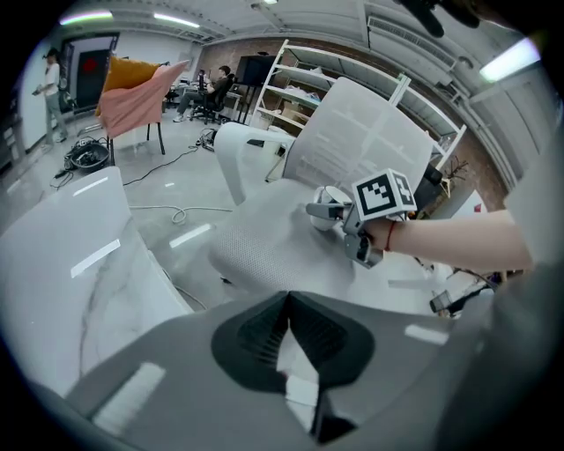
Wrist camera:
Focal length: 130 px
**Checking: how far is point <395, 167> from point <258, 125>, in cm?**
281.3 cm

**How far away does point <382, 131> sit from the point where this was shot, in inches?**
13.3 in

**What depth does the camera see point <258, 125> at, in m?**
2.292 m

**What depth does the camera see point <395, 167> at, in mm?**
366 mm

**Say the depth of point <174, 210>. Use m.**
0.611 m

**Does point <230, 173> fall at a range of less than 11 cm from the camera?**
No

